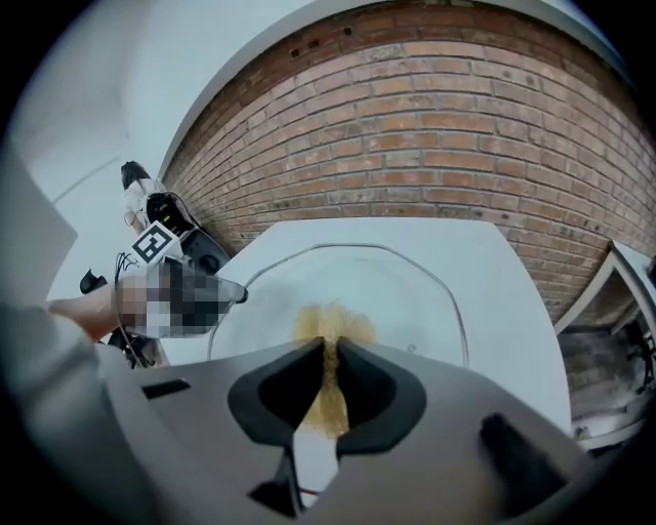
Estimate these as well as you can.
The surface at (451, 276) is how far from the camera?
24.7 centimetres
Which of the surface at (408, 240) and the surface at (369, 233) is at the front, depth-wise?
the surface at (408, 240)
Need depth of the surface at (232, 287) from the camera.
20.4 centimetres
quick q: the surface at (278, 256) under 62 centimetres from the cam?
yes
